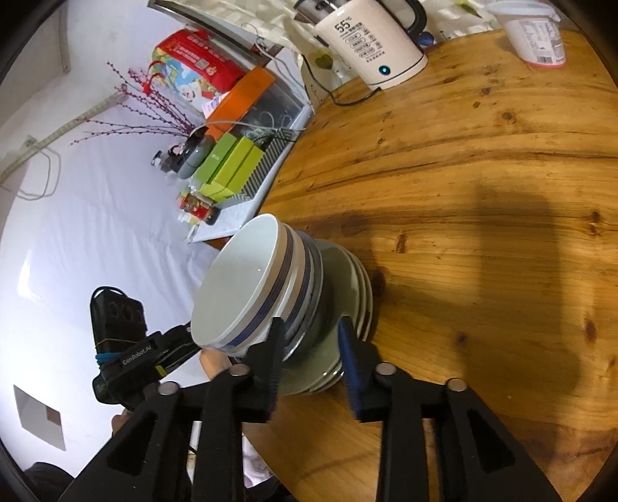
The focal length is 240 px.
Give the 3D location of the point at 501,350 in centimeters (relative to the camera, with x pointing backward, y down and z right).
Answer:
(-10.1, 5.4, 11.7)

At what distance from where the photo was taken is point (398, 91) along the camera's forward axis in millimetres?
303

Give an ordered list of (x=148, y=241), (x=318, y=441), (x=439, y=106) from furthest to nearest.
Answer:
(x=148, y=241), (x=439, y=106), (x=318, y=441)

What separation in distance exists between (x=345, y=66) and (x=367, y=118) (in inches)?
12.35

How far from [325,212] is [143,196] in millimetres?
1082

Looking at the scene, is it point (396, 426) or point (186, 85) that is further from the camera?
point (186, 85)

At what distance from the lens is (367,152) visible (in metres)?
0.290

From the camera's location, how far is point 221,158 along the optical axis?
55.2 centimetres

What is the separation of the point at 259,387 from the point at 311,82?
65.0 centimetres

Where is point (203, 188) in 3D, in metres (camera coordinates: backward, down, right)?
(-0.679, -0.234, -0.334)

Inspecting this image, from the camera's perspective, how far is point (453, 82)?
215mm

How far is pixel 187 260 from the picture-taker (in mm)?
1112

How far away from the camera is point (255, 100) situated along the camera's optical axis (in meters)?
0.552

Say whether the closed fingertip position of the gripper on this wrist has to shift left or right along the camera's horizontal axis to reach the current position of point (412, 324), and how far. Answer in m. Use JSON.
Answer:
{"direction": "right", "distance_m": 0.075}

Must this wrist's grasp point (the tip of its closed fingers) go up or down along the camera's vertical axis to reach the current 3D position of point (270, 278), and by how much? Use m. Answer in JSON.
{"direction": "up", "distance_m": 0.028}

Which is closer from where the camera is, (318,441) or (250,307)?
(250,307)

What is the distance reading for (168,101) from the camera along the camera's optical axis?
2.266 ft

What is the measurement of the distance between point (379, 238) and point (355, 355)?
0.149 meters

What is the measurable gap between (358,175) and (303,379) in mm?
241

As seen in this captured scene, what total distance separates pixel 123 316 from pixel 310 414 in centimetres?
23.0

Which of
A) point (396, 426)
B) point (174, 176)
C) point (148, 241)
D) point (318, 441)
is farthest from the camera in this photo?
point (148, 241)

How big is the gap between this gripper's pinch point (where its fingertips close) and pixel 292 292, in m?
0.024

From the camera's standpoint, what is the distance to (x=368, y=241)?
22.5cm

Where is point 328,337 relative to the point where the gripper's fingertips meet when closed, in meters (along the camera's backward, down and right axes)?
(-0.040, 0.019, 0.014)

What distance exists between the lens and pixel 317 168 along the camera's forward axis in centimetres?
37.2

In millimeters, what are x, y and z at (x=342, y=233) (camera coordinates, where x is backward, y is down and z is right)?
(-259, -31, 37)

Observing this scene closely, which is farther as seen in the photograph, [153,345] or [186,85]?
[186,85]
